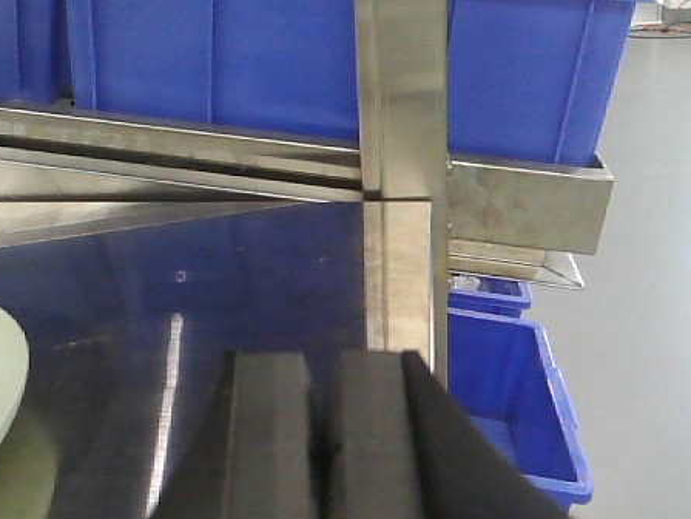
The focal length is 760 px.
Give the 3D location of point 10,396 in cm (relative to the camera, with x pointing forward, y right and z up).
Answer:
(33.2, -14.4, -5.8)

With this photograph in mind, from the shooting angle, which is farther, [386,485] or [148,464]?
[148,464]

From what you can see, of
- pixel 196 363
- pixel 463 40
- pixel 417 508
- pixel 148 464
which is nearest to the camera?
pixel 417 508

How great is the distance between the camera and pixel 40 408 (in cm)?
35.6

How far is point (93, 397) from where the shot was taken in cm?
36.5

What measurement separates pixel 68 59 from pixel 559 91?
16.96 inches

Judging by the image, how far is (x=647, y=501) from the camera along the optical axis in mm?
1302

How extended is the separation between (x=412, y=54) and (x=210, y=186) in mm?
190

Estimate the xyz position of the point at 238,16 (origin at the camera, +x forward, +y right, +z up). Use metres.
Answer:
(0.587, -0.084, 0.191)

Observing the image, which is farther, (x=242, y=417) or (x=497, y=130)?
(x=497, y=130)

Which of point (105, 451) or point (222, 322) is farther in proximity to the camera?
point (222, 322)

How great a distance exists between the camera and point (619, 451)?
4.582ft

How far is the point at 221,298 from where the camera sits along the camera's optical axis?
44.7 centimetres

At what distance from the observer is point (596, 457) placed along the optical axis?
4.548 feet

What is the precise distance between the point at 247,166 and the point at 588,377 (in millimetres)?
1156

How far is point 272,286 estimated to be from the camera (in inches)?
18.05

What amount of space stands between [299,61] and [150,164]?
153 millimetres

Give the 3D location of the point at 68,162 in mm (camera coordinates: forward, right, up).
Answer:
(605, -222, 77)

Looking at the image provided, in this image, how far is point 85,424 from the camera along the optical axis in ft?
1.140

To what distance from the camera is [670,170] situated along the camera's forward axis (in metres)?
2.493

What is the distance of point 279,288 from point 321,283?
0.99 inches

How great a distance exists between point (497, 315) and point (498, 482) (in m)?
1.126

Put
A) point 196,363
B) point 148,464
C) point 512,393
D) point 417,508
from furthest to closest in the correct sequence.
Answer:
point 512,393 → point 196,363 → point 148,464 → point 417,508
